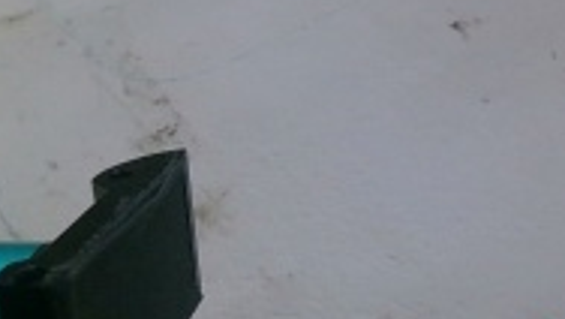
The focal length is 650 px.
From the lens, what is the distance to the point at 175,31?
0.268 m

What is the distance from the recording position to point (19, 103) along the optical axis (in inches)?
9.66

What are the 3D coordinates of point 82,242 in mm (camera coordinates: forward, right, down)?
(79, -22, 10)

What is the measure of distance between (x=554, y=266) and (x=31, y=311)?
0.145 m

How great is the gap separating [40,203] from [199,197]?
48 mm

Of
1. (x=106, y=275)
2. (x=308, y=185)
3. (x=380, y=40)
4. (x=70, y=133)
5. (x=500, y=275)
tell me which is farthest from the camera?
(x=380, y=40)

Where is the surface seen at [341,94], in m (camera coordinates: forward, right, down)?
(0.232, 0.022, -0.023)

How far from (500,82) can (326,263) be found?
0.098 m

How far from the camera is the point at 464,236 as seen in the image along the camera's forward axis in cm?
18.4

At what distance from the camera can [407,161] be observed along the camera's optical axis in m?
0.207

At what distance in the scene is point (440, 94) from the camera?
0.227 meters

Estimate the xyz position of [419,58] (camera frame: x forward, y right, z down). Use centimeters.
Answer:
(24.2, 5.2, -3.8)

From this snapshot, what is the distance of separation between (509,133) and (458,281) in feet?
0.203

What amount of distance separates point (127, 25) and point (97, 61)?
24 mm

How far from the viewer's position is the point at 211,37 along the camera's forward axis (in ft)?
0.861

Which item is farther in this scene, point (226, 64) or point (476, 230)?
point (226, 64)

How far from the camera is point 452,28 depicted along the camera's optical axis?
253 millimetres

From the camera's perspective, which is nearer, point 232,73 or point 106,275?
point 106,275

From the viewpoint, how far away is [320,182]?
20.5 cm

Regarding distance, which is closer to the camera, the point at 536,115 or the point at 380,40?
the point at 536,115

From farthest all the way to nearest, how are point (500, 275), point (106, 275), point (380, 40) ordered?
point (380, 40) > point (500, 275) > point (106, 275)

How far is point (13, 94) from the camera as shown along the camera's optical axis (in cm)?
24.9

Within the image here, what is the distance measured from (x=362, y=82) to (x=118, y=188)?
154 millimetres
